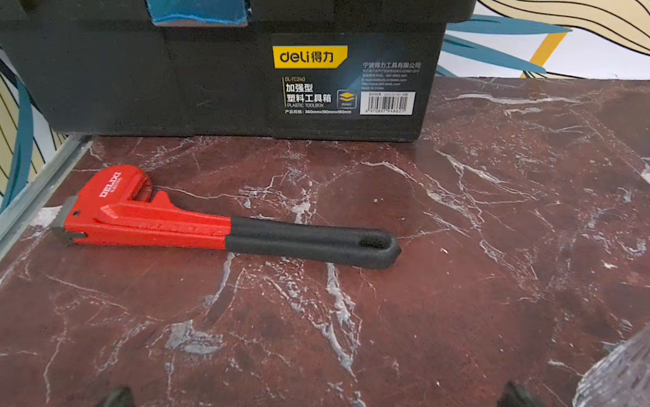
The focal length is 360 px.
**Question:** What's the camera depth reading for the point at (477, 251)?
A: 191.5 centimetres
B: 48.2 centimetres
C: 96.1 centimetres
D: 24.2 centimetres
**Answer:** D

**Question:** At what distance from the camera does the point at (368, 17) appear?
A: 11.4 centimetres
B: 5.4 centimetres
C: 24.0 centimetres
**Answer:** C

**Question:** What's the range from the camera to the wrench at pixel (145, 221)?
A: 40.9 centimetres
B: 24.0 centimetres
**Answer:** B

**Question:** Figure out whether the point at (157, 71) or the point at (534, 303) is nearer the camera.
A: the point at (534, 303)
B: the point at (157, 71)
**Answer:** A

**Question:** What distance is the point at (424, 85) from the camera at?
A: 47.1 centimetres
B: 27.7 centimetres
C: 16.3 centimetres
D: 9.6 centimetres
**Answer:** B

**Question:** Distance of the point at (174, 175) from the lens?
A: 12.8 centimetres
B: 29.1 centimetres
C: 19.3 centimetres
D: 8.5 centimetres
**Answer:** B

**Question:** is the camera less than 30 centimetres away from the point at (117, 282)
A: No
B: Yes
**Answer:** B

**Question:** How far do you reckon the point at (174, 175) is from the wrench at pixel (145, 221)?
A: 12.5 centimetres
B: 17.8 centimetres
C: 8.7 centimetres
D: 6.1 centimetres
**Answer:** D

